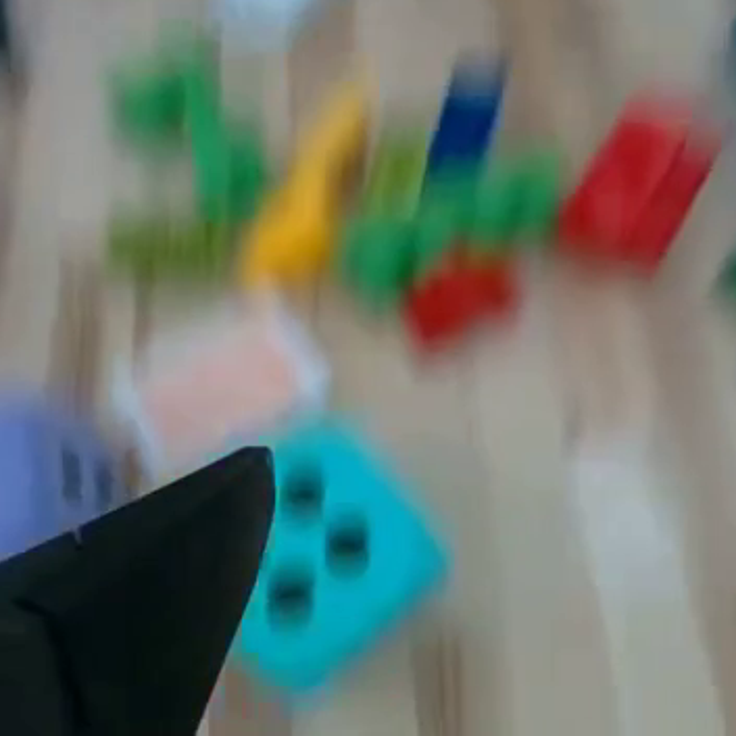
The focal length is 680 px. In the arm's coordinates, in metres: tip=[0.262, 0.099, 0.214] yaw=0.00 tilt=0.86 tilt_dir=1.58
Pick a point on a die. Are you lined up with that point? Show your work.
Die: pixel (628, 205)
Going straight down, the gripper lands at: (490, 645)
Offset right in the picture ≈ 0.080 m
Offset up in the picture ≈ 0.220 m
Picture right, in the arm's axes = (cos(yaw), sin(yaw)) = (cos(0.00), sin(0.00)) = (1.000, 0.000)
Picture up, in the arm's axes = (-sin(yaw), cos(yaw)) = (0.000, 1.000)
Move = offset right · picture right + offset up · picture up = 0.080 · (1.000, 0.000) + 0.220 · (0.000, 1.000) = (0.080, 0.220) m
Goal = tip + move = (0.262, 0.099) + (0.080, 0.220) = (0.342, 0.319) m
Distance to move = √(0.080² + 0.220²) = 0.234 m
Lined up (within 0.02 m)? 0.234 ≥ 0.02, so no
